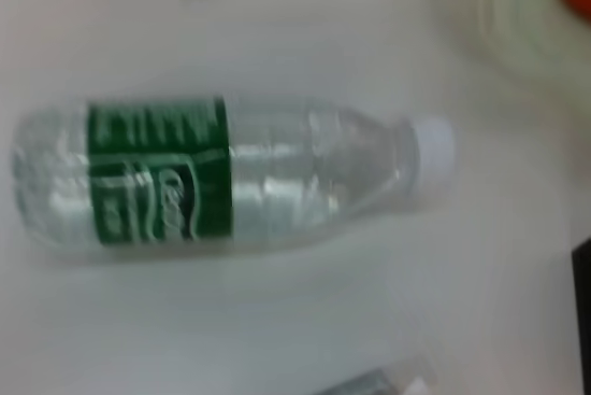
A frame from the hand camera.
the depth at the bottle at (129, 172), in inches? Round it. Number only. 9
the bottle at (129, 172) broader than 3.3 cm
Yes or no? yes
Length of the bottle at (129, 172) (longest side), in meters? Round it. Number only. 0.18
